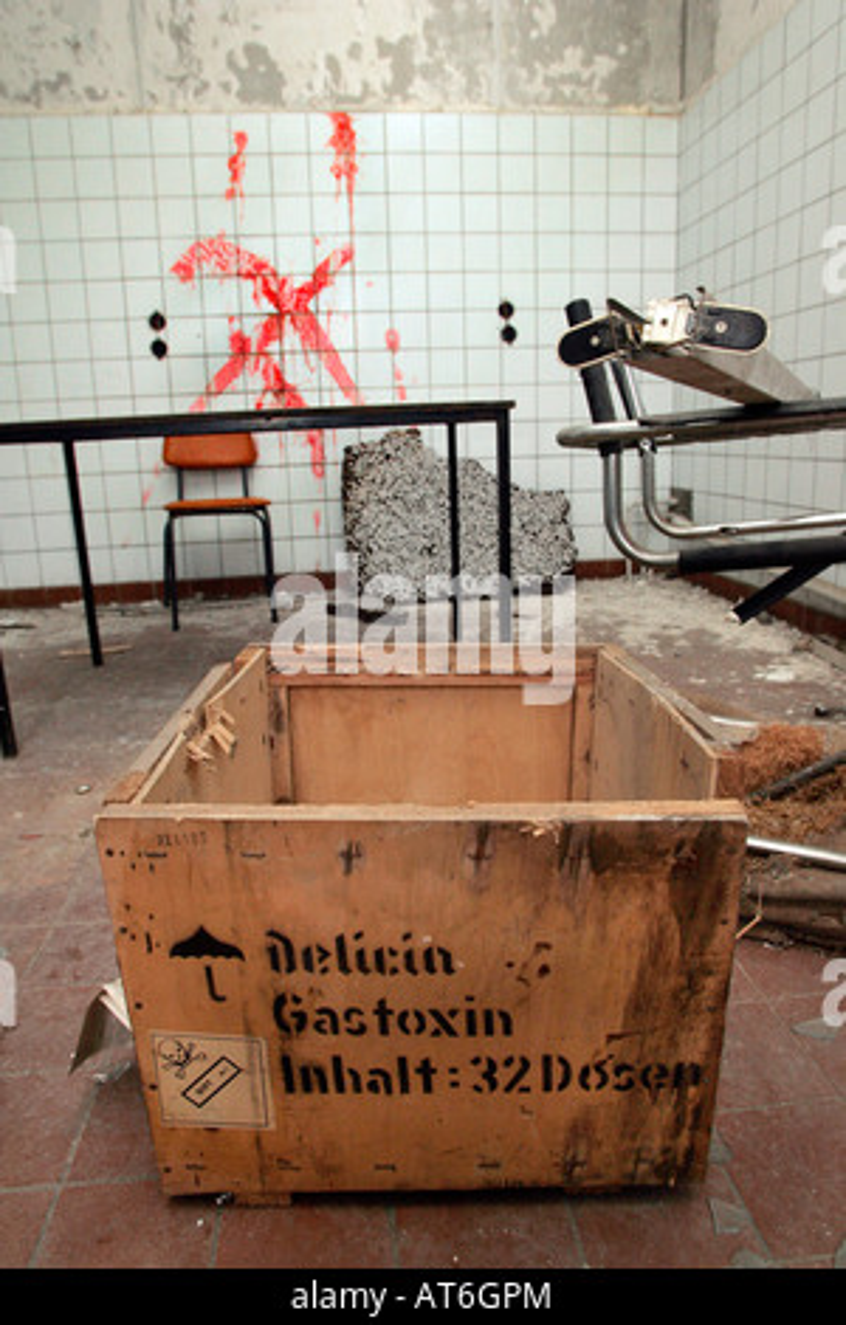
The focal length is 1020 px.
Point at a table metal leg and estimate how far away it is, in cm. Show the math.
Location: (503, 522)
Opposite edges: (503, 413), (506, 641)
Apparent size = √((506 − 503)² + (641 − 413)²) = 228 px
Physical size ≈ 61.2 cm
Depth = focal length × physical size / apparent size = 1020 × 61.2 / 228 = 273.8 cm
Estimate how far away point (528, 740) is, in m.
1.611
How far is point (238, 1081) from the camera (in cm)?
117.1
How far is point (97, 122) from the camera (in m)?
3.801
